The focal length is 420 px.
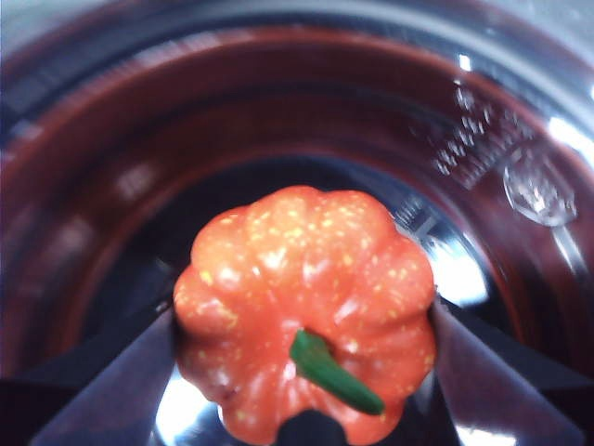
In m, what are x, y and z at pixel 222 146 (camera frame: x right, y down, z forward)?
(-0.035, -0.032, 0.180)

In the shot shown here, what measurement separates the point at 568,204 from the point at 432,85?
60 millimetres

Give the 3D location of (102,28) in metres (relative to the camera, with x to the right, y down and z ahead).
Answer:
(-0.064, -0.061, 0.132)

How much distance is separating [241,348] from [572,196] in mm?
117

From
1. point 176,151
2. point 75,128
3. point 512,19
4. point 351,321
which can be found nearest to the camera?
point 351,321

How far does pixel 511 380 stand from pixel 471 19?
0.341 feet

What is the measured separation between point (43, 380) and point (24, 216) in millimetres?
102

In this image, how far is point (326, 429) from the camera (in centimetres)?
10.3

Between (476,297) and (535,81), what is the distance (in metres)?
0.094

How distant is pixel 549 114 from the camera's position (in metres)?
0.132

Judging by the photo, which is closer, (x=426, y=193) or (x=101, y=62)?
(x=101, y=62)

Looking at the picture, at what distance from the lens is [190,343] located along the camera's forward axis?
0.348ft

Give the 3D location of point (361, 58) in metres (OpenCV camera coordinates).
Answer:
(0.020, -0.056, 0.144)

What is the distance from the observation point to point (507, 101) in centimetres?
13.6

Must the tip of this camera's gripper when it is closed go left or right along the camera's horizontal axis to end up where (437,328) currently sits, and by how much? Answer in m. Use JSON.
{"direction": "right", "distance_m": 0.034}

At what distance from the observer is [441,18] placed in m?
0.129

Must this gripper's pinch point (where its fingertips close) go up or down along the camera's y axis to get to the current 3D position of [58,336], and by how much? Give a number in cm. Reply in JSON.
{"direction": "down", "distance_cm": 2.0}

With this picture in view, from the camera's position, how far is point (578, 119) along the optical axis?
0.424 feet

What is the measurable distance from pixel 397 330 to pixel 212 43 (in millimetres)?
108

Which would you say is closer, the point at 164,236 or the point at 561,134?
the point at 561,134

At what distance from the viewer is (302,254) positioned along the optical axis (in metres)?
0.101

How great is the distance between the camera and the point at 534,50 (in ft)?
0.413

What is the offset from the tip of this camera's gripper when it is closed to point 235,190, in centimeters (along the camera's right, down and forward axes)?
(-3.2, -4.0, 5.9)

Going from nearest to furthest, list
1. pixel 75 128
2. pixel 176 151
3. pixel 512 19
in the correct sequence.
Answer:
pixel 512 19 → pixel 75 128 → pixel 176 151

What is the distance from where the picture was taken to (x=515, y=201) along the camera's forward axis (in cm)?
15.6

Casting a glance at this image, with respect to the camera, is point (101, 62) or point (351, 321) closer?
point (351, 321)

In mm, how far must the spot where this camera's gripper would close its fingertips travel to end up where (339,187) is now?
73
